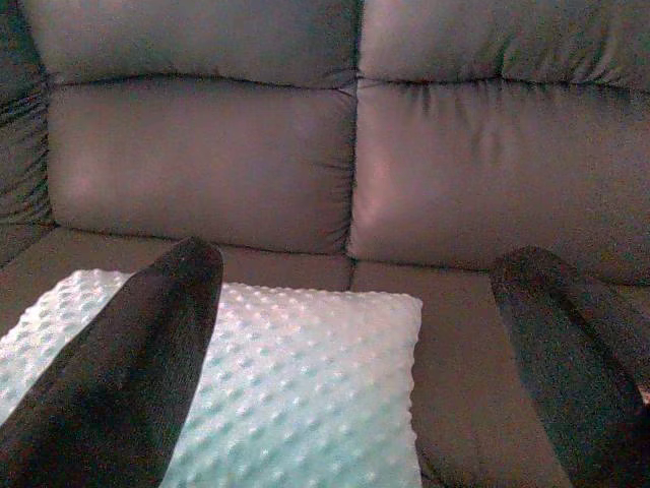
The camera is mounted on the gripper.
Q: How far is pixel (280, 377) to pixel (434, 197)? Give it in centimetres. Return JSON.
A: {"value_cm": 34.4}
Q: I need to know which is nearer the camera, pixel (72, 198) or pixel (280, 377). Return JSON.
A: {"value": "pixel (280, 377)"}
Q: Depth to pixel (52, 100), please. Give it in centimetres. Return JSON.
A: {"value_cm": 68.7}
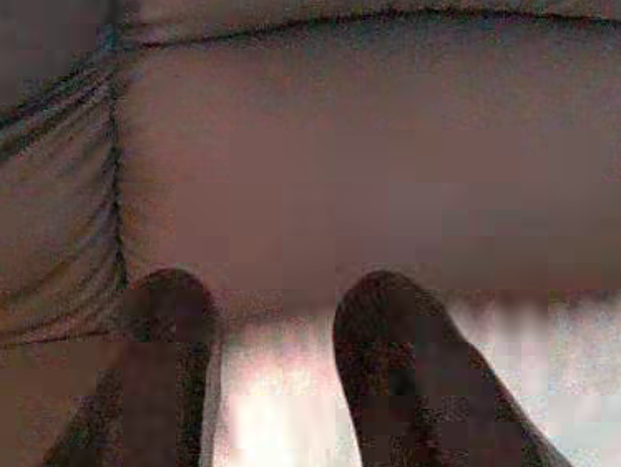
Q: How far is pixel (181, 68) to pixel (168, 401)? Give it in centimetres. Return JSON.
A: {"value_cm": 48.5}
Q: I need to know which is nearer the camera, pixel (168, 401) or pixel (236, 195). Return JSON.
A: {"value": "pixel (168, 401)"}
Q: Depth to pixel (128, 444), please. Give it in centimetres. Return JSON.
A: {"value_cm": 6.0}
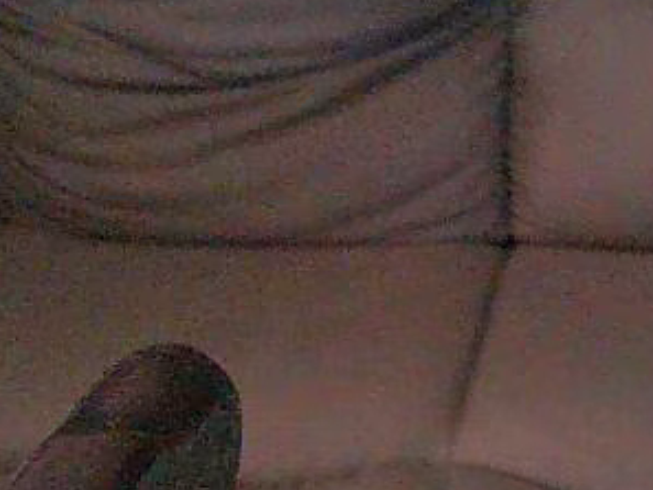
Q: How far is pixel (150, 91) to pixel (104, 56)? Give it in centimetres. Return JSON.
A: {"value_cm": 5.0}
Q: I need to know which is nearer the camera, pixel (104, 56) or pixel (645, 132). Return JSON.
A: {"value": "pixel (645, 132)"}
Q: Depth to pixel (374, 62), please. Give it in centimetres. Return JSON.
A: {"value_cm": 79.1}
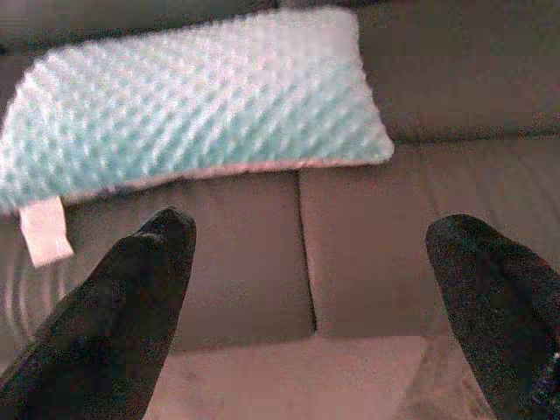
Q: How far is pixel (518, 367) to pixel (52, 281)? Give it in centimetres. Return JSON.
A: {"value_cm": 39.9}
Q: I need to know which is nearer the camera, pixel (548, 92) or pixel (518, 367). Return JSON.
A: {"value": "pixel (518, 367)"}
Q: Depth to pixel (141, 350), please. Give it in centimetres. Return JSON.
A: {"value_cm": 6.6}
